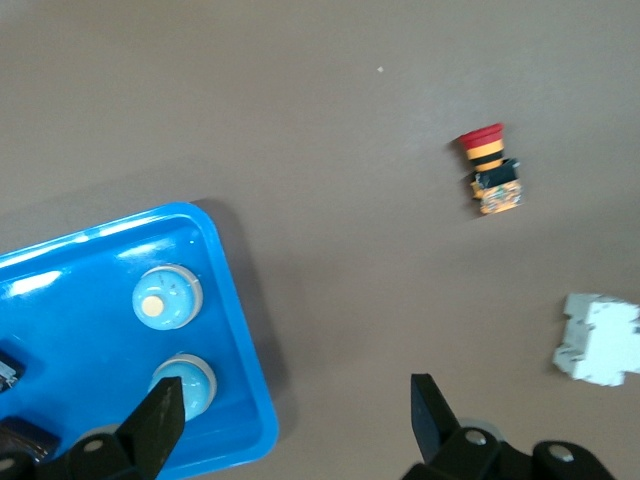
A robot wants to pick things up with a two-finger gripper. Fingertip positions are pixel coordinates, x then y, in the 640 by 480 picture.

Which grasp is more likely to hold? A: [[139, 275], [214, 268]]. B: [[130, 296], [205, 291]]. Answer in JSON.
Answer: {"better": "B", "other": "slips"}

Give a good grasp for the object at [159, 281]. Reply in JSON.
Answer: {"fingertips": [[147, 259], [191, 332]]}

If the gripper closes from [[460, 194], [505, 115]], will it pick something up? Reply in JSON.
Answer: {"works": false, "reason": "slips"}

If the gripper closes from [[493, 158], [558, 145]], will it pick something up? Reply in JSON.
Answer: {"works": false, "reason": "finger_hits_object"}

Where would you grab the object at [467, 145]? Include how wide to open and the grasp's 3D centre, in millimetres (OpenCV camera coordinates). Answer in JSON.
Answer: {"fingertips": [[456, 180], [519, 159]], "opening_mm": 61, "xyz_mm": [157, -68, 364]}

